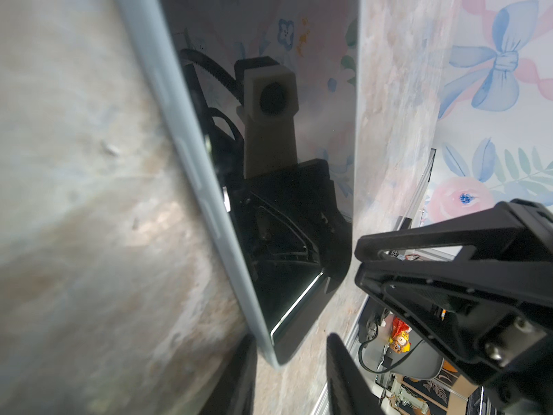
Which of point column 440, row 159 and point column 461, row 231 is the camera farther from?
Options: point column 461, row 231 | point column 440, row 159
point column 440, row 159
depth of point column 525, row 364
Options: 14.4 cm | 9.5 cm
9.5 cm
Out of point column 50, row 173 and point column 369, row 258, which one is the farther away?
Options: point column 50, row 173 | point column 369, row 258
point column 369, row 258
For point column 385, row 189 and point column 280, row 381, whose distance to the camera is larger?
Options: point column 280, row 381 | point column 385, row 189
point column 385, row 189
